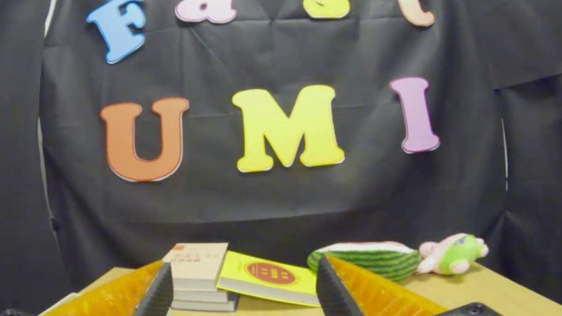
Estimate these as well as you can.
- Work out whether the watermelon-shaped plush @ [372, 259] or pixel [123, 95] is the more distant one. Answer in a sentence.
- Pixel [123, 95] is deeper.
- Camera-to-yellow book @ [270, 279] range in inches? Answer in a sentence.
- The yellow book @ [270, 279] sits about 25.0 inches away.
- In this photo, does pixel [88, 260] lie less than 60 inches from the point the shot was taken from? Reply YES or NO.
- YES.
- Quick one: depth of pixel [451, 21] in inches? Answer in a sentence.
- The camera is 37.4 inches from pixel [451, 21].
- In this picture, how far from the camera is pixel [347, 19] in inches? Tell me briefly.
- Around 37.2 inches.
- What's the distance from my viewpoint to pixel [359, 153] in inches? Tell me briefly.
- Close to 37.0 inches.
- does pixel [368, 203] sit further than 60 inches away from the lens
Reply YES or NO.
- NO.
